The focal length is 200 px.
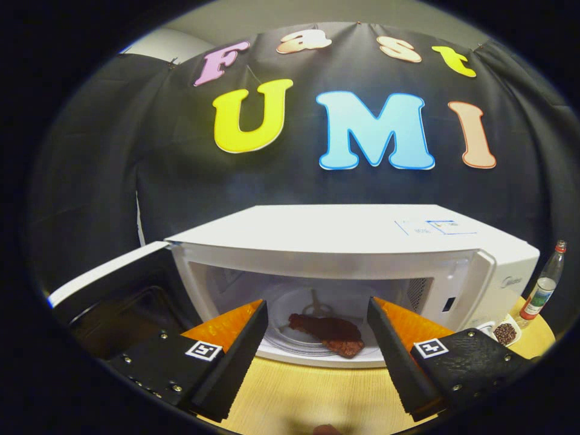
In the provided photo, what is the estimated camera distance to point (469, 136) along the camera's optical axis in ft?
1.25

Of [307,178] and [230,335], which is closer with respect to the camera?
[230,335]

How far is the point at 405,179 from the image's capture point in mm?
491

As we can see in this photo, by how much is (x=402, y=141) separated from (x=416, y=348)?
59.2cm

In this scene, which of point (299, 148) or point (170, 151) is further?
point (170, 151)

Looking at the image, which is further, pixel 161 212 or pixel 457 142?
pixel 161 212

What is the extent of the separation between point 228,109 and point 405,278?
77.4 centimetres

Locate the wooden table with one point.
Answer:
[313, 392]

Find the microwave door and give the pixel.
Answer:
[107,290]

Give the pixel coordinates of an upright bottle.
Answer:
[542, 284]

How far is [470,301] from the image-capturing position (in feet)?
0.31

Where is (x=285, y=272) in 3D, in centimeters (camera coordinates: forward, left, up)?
(14.5, 0.4, -4.7)

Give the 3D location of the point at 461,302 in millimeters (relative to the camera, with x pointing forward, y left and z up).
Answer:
(106, -145, -85)

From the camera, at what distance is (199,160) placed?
25.48 inches

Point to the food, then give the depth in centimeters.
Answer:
(328,332), 24.1 centimeters

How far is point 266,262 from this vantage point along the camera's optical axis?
147mm

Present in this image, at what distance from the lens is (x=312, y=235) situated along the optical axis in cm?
16.7

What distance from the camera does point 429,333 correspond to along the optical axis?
0.231 feet

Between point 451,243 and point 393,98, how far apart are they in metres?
0.60

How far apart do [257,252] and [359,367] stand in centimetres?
23.2

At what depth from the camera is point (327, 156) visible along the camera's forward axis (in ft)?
1.80

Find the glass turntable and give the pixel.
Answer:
(288, 345)
